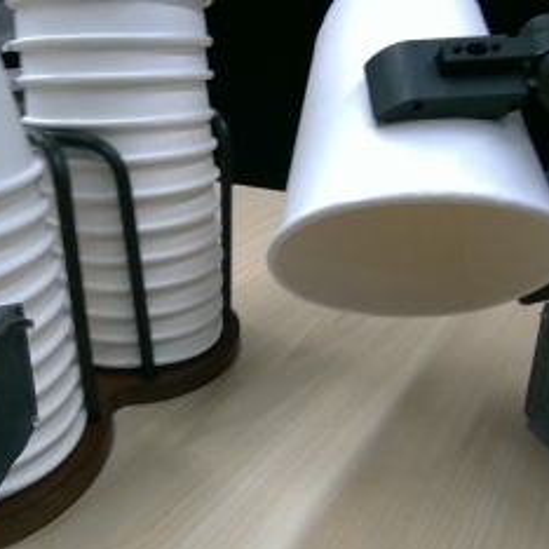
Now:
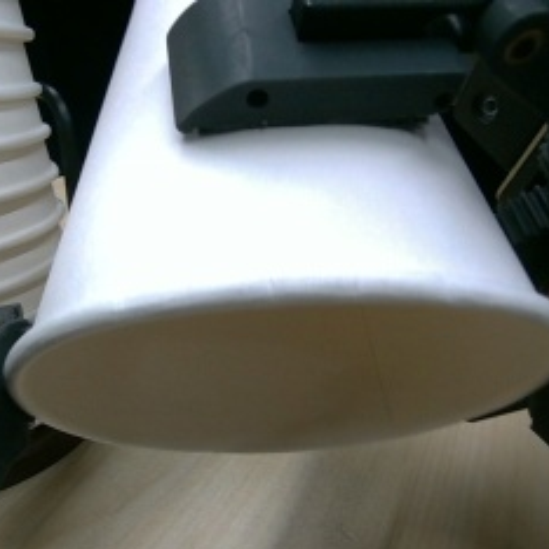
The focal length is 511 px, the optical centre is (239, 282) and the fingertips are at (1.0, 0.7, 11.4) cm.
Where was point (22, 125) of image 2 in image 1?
[204, 139]
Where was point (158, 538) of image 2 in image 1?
[290, 431]
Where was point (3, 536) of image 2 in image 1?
[175, 426]
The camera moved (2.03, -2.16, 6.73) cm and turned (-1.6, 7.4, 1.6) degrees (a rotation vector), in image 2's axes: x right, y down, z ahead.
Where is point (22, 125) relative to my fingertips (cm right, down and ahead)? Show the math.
Same point in image 1: (204, 139)
Lens distortion: small
Without the rotation = (204, 139) rotated by (1.6, -7.4, -1.6) degrees = (132, 123)
Parallax in x = 132 - 22 = 110 px
Pixels from centre = 132 - 239 = -107 px
Depth = (focal length * move right - pixels from centre * move ahead) / parallax = (511 * 2.03 - (-107) * 6.73) / 110 = (1037.33 - (-720.11)) / 110 = 1757.44 / 110 = 16.0 cm
Right of the camera = (x - centre x) * depth / focal length = (22 - 239) * 16.0 / 511 = -6.8 cm
Down from the camera = (y - centre y) * depth / focal length = (125 - 282) * 16.0 / 511 = -4.9 cm
From the fingertips = (right, down, depth) - fingertips = (-6.8, -4.9, 16.0) - (1.0, 0.7, 11.4) = (-7.8, -5.6, 4.6) cm
Between the fingers? no
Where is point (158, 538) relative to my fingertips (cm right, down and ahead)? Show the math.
Same point in image 1: (290, 431)
Lens distortion: small
Without the rotation = (290, 431) rotated by (1.6, -7.4, -1.6) degrees = (228, 414)
Parallax in y = 414 - 538 = -124 px
Pixels from centre = 414 - 282 = 132 px
Depth = (focal length * move down - pixels from centre * move ahead) / parallax = (511 * (-2.16) - 132 * 6.73) / (-124) = (-1103.76 - 888.36) / (-124) = -1992.12 / (-124) = 16.1 cm
Right of the camera = (x - centre x) * depth / focal length = (158 - 239) * 16.1 / 511 = -2.6 cm
Down from the camera = (y - centre y) * depth / focal length = (538 - 282) * 16.1 / 511 = 8.1 cm
From the fingertips = (right, down, depth) - fingertips = (-2.6, 8.1, 16.1) - (1.0, 0.7, 11.4) = (-3.6, 7.4, 4.7) cm
Between the fingers? no
